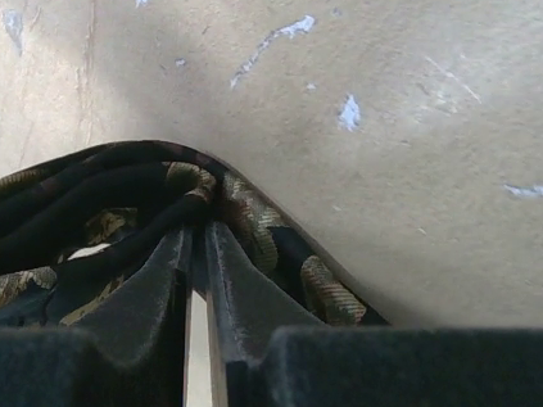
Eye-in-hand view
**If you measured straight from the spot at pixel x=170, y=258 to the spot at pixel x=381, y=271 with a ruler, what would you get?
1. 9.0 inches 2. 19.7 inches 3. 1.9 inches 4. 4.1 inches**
3. 1.9 inches

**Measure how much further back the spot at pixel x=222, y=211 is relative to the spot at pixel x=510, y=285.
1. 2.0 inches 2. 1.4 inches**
2. 1.4 inches

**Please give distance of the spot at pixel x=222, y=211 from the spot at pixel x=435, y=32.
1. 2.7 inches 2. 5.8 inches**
1. 2.7 inches

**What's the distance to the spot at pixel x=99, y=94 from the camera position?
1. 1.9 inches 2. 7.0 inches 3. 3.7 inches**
2. 7.0 inches

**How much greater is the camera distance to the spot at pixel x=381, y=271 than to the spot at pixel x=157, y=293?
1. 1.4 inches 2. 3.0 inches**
1. 1.4 inches

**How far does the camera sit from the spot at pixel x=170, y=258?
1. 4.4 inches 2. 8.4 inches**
1. 4.4 inches

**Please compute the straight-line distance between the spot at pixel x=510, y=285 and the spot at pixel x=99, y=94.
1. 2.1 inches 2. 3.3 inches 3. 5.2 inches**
3. 5.2 inches

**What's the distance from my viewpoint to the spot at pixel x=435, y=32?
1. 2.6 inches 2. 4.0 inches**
2. 4.0 inches

